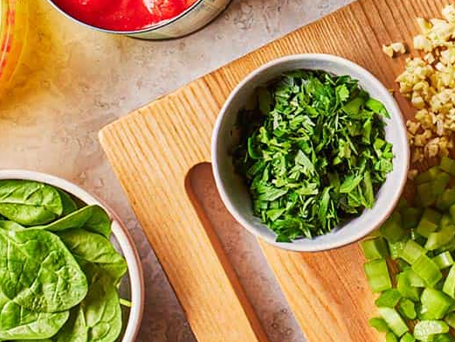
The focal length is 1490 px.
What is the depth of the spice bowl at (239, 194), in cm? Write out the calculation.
Edge pixels: (209, 152), (410, 152)
Physical size ≈ 9.5 cm
Apparent size = 410 − 209 = 201 px
Distance from the camera = focal length × physical size ÷ apparent size = 1490 × 9.5 ÷ 201 = 70.4 cm
